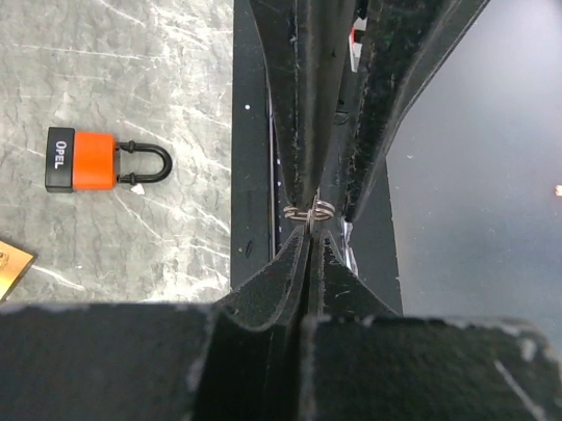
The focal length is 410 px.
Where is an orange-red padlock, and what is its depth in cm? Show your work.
Pixel: (81, 158)
Edge pixels: (107, 190), (110, 135)
Apparent size = sqrt((110 - 107)^2 + (190 - 135)^2) = 55 px
Actual size ≈ 4.1 cm
Distance from the camera = focal length * actual size / apparent size = 410 * 4.1 / 55 = 30.6 cm
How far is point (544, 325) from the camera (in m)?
0.448
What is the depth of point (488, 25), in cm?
54.8
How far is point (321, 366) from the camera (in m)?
0.031
